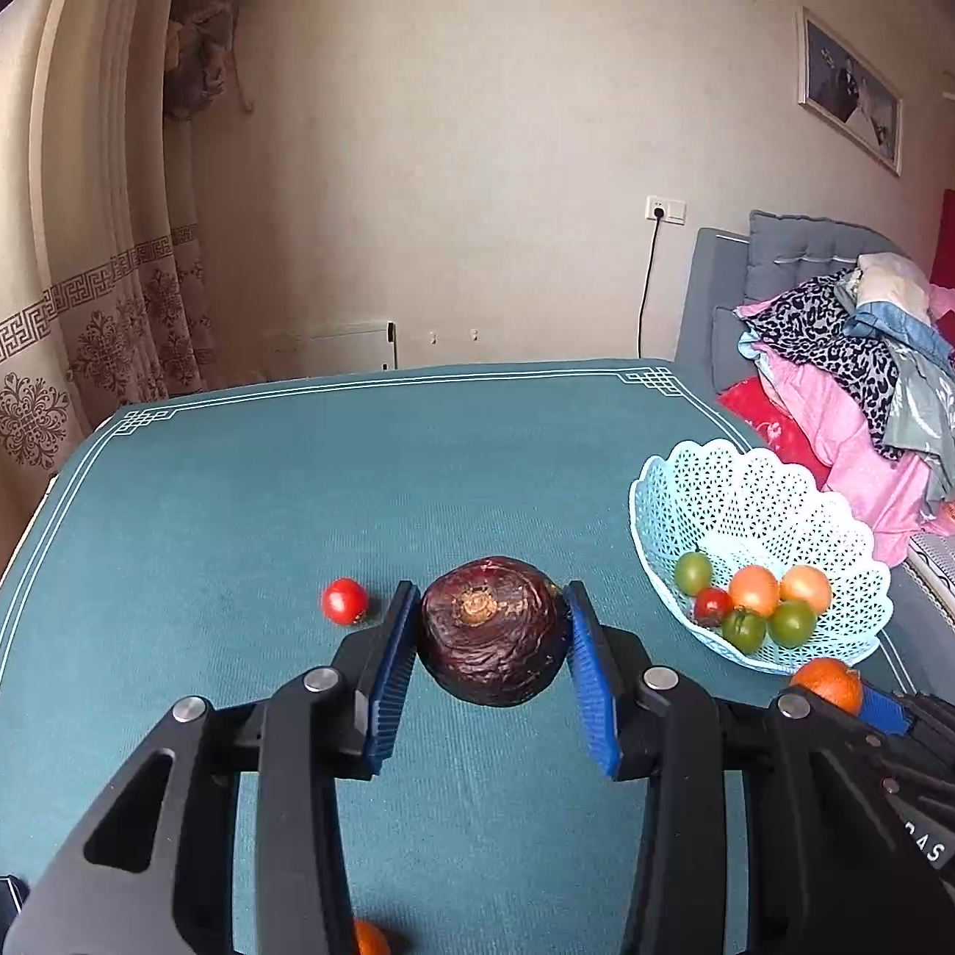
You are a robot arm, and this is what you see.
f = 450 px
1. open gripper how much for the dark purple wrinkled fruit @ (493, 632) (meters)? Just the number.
0.037
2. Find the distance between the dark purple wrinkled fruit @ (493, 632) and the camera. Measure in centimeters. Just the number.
10.2
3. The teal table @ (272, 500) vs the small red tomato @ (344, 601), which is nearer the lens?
small red tomato
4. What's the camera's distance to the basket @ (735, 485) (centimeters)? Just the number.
34.7
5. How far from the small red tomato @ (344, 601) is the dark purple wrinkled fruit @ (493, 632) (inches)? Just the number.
7.1
